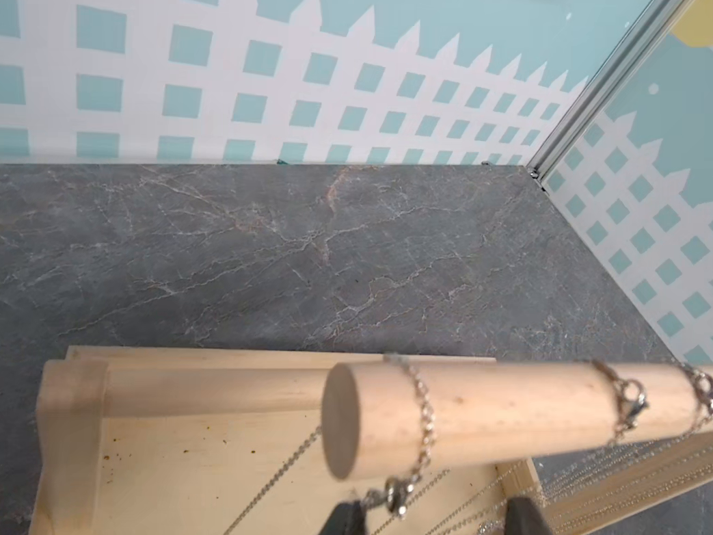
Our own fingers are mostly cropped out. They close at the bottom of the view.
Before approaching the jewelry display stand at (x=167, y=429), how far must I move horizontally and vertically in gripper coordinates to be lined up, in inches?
6.1 left, then 4.6 down
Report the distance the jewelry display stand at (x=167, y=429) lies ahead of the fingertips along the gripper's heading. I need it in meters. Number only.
0.143
